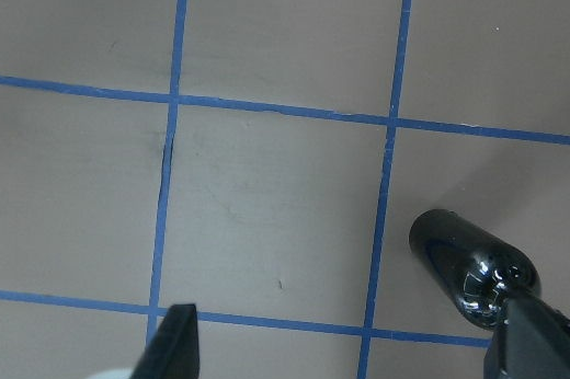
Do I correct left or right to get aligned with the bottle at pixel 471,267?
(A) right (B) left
A
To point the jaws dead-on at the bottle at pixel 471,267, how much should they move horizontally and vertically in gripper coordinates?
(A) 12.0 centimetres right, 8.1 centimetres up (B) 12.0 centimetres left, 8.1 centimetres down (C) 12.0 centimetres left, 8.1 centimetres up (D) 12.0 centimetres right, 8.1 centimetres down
D
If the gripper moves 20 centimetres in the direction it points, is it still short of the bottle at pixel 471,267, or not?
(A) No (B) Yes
B
